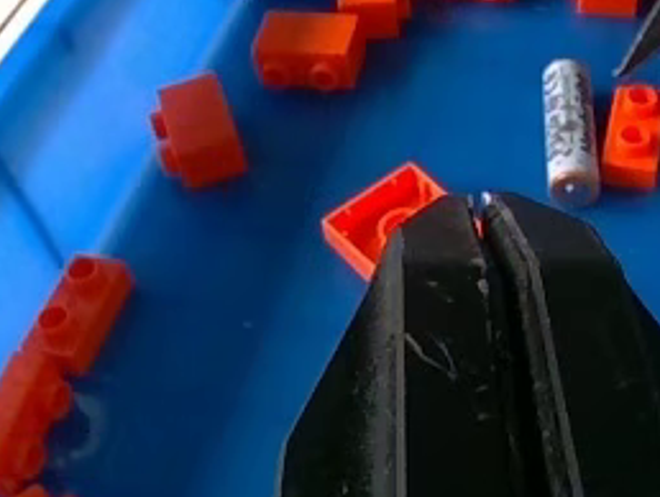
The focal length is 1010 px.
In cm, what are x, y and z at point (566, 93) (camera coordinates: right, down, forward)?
(6.3, -4.2, 26.7)

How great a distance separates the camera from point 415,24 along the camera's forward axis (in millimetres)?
320

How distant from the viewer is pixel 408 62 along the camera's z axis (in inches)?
12.19

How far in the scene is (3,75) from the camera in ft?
0.802

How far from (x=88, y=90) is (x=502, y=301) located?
0.704ft

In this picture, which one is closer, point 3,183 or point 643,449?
point 643,449

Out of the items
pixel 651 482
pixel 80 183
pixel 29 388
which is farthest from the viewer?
pixel 80 183

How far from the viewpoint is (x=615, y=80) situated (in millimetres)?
289

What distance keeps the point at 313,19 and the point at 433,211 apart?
230 mm

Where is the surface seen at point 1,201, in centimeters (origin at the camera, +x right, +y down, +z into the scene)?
(-7.9, -1.2, 24.4)

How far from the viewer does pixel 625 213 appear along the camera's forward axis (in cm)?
25.6

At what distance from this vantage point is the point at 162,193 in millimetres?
289

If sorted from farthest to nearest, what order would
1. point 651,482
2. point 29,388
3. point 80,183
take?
point 80,183 → point 29,388 → point 651,482

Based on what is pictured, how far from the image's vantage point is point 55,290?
0.263 m

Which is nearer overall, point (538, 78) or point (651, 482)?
point (651, 482)

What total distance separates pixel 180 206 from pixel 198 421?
2.68 inches

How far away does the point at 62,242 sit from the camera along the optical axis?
0.874 ft

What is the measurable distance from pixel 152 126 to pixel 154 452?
0.099 metres

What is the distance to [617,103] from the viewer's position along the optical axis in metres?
0.267

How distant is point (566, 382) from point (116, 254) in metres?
0.224

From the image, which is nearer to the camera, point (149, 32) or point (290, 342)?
point (290, 342)

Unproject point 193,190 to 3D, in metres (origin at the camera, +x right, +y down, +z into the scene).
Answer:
(-0.039, -0.017, 0.288)
